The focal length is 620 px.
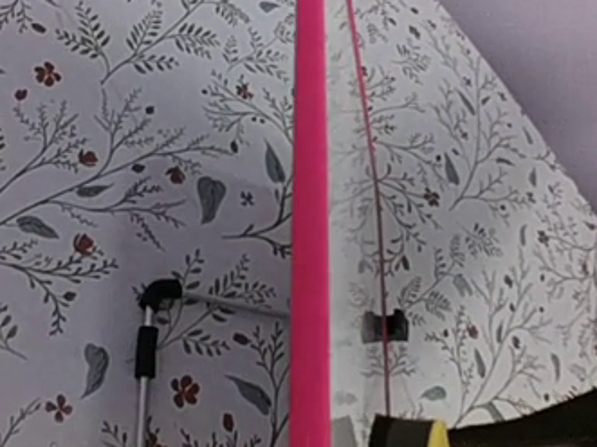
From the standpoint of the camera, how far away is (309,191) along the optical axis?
10.6 cm

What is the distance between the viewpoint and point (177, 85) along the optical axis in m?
0.40

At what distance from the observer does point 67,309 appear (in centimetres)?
29.2

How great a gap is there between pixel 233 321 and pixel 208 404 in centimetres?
5.2

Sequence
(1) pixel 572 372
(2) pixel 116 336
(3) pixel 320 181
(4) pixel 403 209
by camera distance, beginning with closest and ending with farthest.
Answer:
(3) pixel 320 181 < (2) pixel 116 336 < (4) pixel 403 209 < (1) pixel 572 372

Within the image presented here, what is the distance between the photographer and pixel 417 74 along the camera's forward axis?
22.64 inches

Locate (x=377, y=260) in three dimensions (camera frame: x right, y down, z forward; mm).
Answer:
(56, 26, 432)

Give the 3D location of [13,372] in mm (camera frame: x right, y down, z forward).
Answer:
(-134, 71, 264)

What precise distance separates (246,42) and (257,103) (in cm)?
5.8

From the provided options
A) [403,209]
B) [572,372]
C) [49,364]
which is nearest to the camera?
[49,364]

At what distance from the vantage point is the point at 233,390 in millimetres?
327

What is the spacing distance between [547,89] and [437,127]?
243 mm

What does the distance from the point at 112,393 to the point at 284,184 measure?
0.19 metres

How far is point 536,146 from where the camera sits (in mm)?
662

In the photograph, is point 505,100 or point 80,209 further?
point 505,100

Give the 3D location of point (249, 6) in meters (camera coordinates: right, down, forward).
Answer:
(-0.040, -0.175, 0.475)

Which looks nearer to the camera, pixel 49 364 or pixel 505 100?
pixel 49 364

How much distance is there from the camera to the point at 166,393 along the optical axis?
0.30m

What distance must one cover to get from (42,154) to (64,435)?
0.497 feet

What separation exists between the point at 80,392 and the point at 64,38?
217mm

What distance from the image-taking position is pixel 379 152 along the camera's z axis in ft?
1.60

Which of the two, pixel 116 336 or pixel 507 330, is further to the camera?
pixel 507 330

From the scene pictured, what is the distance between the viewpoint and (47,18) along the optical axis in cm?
35.6
